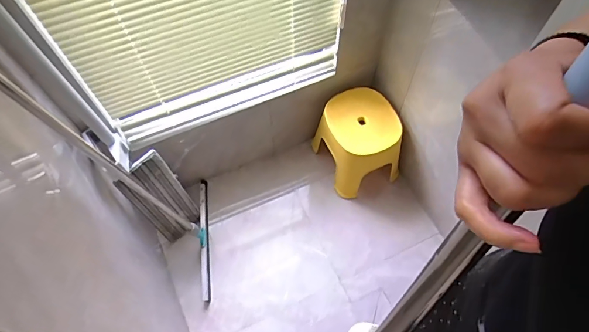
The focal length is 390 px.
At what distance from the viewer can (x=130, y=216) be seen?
121.6cm

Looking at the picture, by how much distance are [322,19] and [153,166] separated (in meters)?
0.691

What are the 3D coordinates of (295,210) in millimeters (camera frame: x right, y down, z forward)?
(4, 188, 1640)

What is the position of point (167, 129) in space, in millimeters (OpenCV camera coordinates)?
(-417, -118, 1286)

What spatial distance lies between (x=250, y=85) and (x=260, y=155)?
397 millimetres

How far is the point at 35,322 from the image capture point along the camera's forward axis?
20.50 inches

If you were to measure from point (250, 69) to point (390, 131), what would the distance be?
582 millimetres

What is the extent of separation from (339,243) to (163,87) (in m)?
0.862

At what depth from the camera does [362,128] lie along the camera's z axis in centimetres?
145.0

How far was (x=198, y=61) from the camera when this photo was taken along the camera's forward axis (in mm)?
1169

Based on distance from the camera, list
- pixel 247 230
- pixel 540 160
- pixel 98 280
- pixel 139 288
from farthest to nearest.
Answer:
pixel 247 230, pixel 139 288, pixel 98 280, pixel 540 160

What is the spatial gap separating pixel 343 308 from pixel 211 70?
94.2cm

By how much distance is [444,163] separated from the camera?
1360 mm

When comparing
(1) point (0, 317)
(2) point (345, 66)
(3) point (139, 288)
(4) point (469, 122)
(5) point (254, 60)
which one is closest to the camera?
(4) point (469, 122)

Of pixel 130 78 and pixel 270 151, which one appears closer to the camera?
pixel 130 78

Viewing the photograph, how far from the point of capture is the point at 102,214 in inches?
39.47

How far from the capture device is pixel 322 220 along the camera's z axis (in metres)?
1.542

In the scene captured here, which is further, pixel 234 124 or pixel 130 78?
pixel 234 124

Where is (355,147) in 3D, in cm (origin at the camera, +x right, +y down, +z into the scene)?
(21.6, -6.6, 139.6)

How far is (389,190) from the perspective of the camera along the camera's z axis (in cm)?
163.1

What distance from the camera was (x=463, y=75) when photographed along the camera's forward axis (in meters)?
1.185

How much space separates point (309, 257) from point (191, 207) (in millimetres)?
483

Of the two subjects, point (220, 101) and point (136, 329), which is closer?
point (136, 329)
